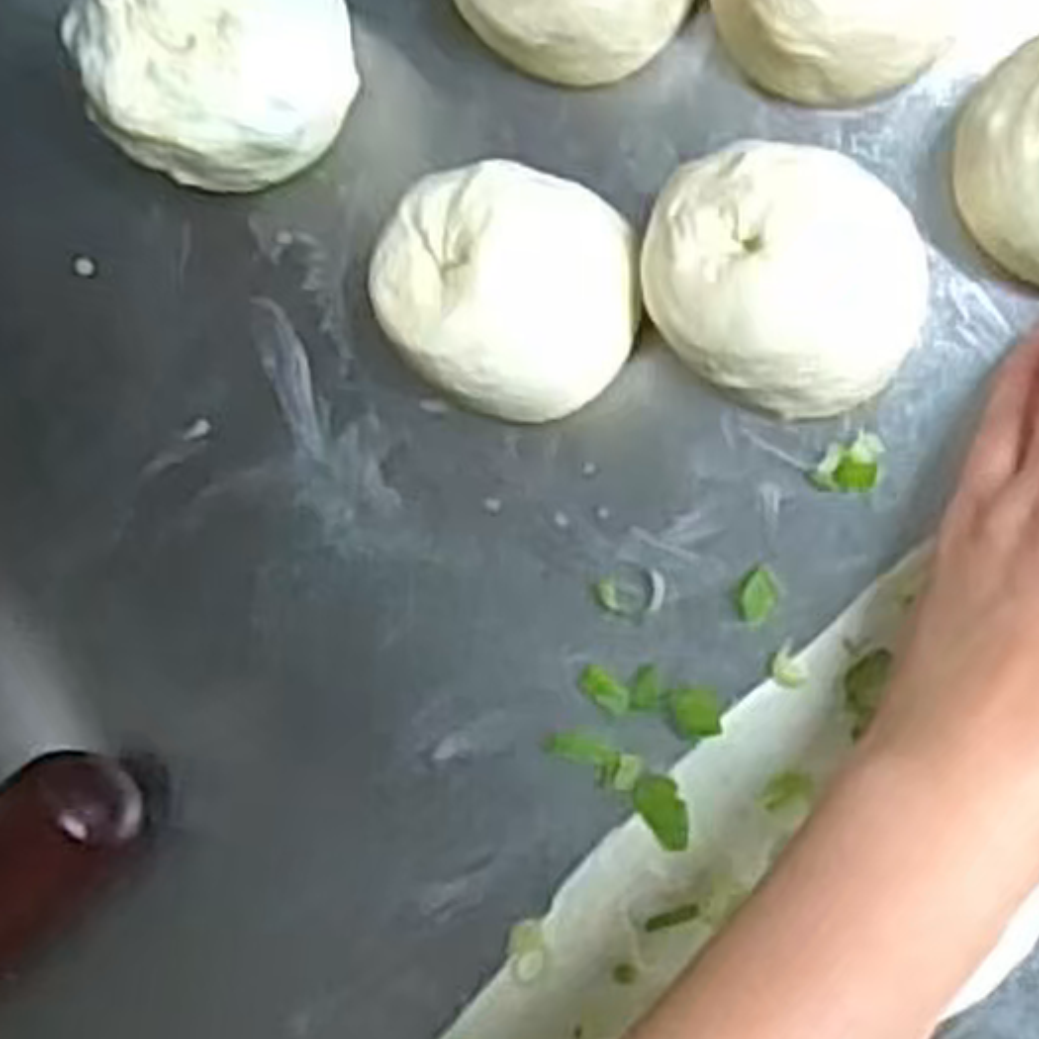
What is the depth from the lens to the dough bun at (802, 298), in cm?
43.0
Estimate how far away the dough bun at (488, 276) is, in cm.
44.1
